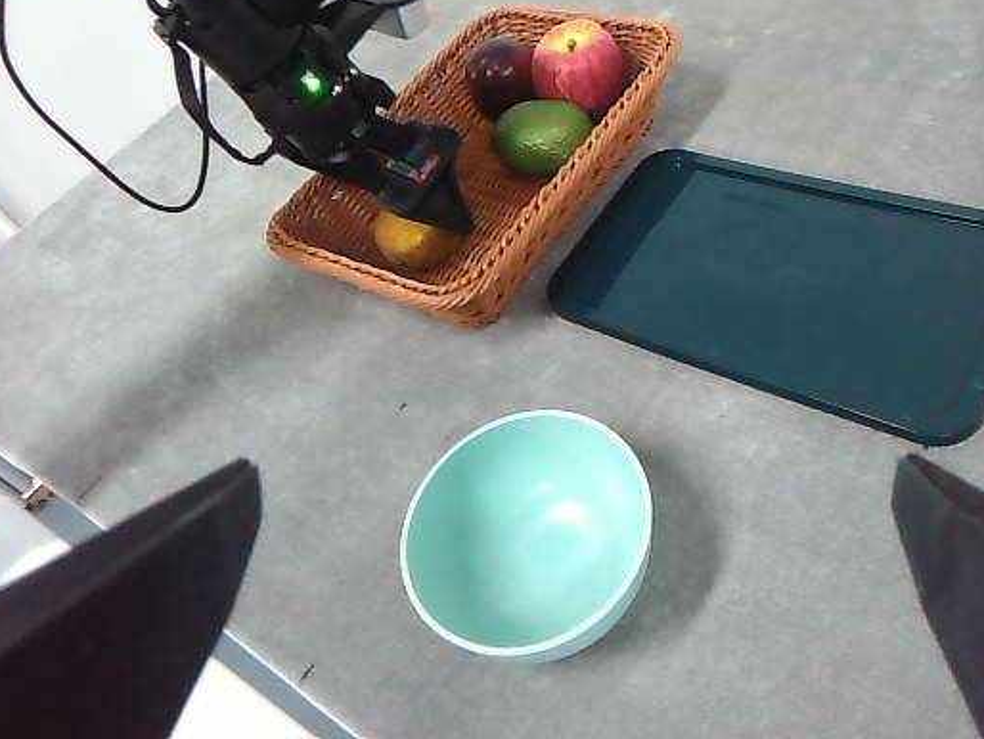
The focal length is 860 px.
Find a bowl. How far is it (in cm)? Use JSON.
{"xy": [527, 535], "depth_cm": 44.6}
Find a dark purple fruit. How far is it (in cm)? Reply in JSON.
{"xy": [500, 71], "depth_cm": 64.2}
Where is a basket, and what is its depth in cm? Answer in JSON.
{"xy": [506, 251], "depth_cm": 51.8}
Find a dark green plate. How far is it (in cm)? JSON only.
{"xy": [801, 290], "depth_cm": 51.5}
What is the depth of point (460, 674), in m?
0.418
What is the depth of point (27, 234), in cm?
77.6
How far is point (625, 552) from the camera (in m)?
0.418
